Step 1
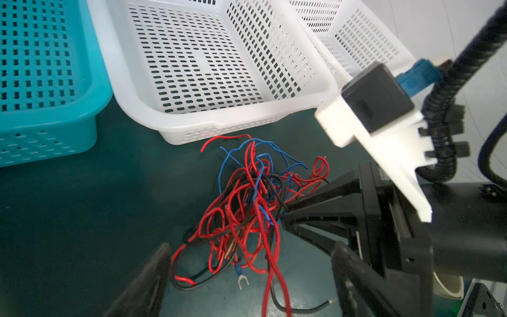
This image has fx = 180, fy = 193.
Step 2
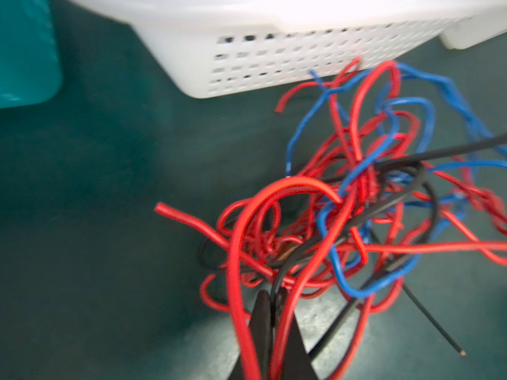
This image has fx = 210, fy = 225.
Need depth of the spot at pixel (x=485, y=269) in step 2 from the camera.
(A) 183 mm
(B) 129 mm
A
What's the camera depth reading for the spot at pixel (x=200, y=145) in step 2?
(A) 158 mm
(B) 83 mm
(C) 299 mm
A
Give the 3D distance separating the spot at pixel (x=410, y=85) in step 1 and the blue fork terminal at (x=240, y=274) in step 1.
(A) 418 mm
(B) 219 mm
B
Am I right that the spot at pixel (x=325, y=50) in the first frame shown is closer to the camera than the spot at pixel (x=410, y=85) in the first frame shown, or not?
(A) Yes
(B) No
B
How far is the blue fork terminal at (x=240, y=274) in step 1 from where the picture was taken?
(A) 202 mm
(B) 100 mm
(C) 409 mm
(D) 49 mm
A
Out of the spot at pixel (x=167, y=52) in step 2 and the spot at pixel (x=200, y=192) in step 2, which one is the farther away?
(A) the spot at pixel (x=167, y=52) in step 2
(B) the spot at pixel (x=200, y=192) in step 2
B
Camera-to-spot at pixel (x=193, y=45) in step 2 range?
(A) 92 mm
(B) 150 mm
A
